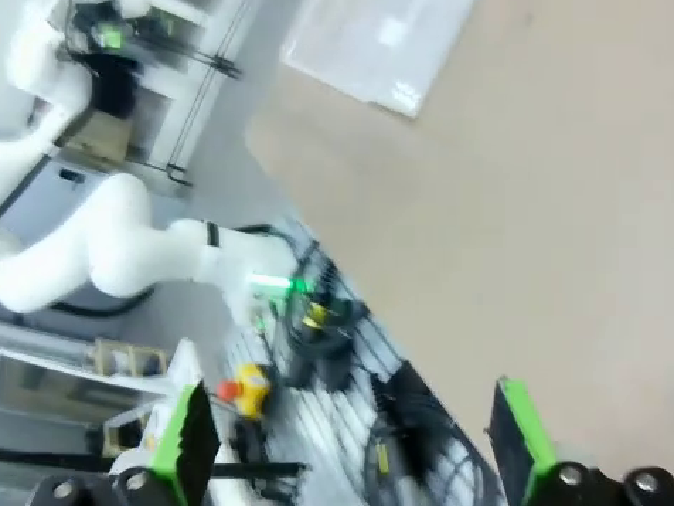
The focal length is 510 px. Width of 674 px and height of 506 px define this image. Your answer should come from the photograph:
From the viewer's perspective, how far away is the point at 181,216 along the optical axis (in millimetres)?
3906

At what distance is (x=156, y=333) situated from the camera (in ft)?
12.846

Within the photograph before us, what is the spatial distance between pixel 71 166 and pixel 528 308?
3642mm

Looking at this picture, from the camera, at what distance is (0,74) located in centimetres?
312.4

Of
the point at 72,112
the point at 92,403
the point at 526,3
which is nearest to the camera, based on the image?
the point at 526,3

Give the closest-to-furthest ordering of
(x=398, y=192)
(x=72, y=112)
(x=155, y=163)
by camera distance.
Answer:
(x=398, y=192) → (x=72, y=112) → (x=155, y=163)

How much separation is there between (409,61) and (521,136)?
0.182m

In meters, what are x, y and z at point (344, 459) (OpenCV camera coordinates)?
(0.011, 0.324, 0.766)

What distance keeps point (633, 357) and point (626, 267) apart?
67mm

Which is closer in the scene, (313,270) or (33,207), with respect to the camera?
(313,270)

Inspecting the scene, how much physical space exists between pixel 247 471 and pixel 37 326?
437.6 centimetres

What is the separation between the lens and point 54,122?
0.790 m

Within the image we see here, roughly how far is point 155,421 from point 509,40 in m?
1.301

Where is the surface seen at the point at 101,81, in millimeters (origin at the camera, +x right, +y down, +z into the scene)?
(-1762, -1265, 3423)

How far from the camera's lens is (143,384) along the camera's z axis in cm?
93.2

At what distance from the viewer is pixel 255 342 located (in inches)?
40.32

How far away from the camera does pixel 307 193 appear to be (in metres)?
0.739

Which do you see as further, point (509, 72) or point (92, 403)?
point (92, 403)

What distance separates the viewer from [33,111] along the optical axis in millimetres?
3373

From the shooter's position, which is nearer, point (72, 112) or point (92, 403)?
point (72, 112)

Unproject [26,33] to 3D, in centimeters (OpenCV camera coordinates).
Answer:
(-51.7, -35.9, 69.0)

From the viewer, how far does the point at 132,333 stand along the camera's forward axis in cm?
454.7

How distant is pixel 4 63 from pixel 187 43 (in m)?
1.438
